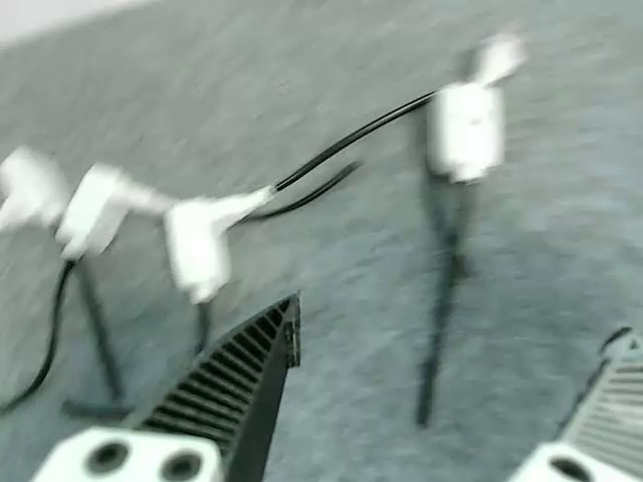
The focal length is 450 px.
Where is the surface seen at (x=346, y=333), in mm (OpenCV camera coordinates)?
(14, 48, 237)

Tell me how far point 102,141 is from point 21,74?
12.6cm

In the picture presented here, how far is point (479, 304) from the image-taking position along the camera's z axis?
9.04 inches

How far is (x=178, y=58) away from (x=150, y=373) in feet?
0.76

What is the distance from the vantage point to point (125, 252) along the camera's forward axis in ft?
0.94

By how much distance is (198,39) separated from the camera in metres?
0.35

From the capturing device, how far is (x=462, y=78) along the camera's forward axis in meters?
0.29

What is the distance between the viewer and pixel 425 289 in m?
0.24

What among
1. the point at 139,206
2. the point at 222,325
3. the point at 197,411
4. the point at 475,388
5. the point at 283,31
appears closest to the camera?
the point at 197,411

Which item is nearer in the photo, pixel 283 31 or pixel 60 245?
pixel 60 245

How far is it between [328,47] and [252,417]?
28.6 cm

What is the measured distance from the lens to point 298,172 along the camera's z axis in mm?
278

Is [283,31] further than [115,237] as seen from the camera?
Yes

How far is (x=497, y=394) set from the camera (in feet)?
0.70

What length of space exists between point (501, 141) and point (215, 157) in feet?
0.59

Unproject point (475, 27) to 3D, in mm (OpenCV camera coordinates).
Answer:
(103, -141, 300)

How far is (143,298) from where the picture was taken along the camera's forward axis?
272 mm
